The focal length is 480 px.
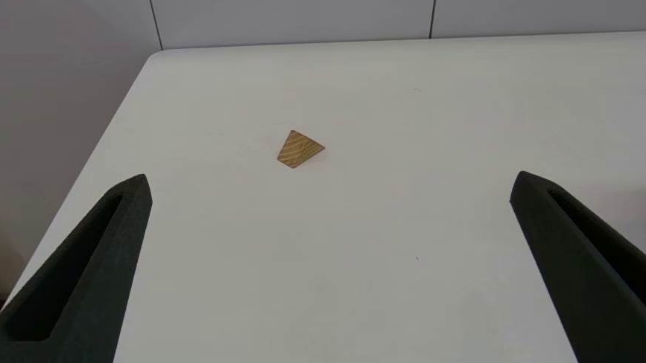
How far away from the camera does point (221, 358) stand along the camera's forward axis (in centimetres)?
31.5

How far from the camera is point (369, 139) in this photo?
0.522m

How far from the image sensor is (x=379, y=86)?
24.16 inches

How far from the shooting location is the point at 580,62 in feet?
2.170

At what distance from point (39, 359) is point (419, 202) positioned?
1.302ft

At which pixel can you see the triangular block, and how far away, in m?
(299,149), 0.505 m

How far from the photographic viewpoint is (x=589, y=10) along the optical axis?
2.342 feet

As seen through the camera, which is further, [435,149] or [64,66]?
[64,66]

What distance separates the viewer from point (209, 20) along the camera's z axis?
696 mm

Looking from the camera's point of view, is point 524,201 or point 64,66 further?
point 64,66

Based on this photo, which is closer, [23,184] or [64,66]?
[64,66]

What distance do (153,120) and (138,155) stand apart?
7.3cm

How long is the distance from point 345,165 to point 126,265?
0.397 meters

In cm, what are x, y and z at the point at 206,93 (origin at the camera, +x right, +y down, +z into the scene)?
(-14.8, -11.1, 60.7)

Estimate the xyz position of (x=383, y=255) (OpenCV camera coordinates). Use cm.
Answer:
(4.8, 6.0, 39.0)

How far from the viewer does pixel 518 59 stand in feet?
2.193

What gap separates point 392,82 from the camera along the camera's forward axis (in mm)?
624

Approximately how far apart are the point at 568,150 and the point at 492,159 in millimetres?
83
